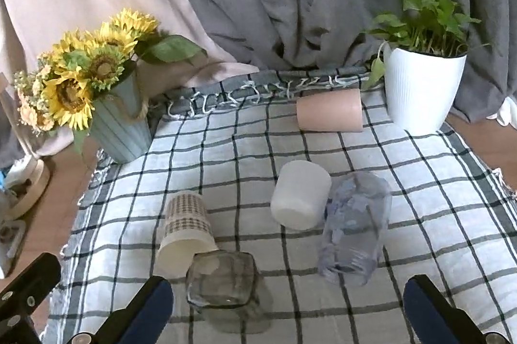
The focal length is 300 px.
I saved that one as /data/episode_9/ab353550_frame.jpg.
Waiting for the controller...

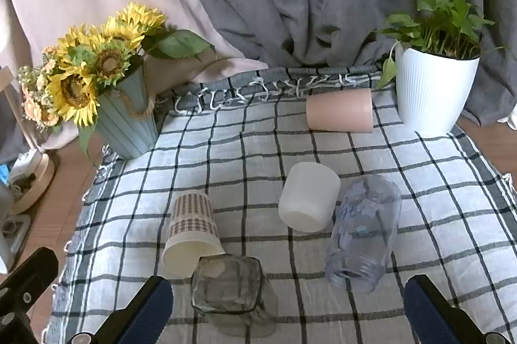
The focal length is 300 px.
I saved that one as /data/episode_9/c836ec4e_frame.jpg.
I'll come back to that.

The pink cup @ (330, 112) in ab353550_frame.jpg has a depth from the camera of 46 centimeters.
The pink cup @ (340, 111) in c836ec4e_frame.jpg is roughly 7 centimeters across.
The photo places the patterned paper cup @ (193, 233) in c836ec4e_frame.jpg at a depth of 31 centimeters.
